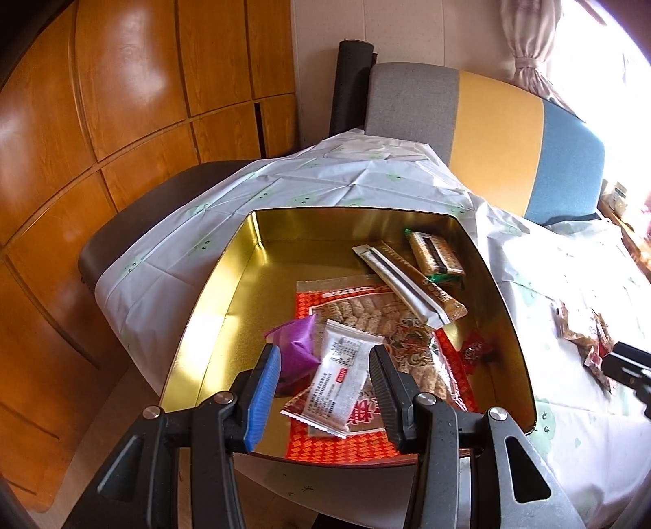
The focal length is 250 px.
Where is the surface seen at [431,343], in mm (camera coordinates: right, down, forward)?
(92, 50, 194)

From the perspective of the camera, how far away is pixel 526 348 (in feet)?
0.663

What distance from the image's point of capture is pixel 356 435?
0.516ft

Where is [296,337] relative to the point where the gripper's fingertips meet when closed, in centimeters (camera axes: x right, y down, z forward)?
(-2.2, 0.9, 7.1)

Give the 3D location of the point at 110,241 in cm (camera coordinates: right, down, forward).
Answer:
(-49.9, -9.9, 42.0)

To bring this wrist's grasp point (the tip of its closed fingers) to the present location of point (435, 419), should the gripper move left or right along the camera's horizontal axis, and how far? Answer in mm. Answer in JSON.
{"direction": "right", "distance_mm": 35}

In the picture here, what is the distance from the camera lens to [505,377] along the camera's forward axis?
0.165 m

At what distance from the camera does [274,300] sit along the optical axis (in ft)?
0.890

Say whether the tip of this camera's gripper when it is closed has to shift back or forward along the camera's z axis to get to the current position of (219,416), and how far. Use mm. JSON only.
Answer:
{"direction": "back", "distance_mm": 64}

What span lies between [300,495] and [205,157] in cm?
104.5

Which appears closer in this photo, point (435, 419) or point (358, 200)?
point (435, 419)

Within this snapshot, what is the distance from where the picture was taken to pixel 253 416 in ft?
0.235

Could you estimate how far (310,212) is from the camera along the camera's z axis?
313 mm

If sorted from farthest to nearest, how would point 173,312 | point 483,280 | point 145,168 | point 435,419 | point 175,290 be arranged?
point 145,168
point 175,290
point 173,312
point 483,280
point 435,419

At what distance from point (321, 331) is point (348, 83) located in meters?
1.160

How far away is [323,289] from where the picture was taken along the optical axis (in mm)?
272

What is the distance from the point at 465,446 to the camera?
0.201 feet

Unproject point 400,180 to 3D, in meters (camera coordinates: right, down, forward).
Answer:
(0.167, -0.225, 0.488)

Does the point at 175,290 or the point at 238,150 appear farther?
the point at 238,150

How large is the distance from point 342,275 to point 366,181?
0.922ft

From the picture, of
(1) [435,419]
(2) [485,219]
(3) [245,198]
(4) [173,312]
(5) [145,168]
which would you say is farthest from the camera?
(5) [145,168]

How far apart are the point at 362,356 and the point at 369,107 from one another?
1059 mm

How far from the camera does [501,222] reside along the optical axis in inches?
14.51

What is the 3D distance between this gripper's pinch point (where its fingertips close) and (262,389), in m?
0.051

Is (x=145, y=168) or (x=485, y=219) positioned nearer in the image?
(x=485, y=219)

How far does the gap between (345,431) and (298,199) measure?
15.32 inches

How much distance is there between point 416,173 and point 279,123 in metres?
0.960
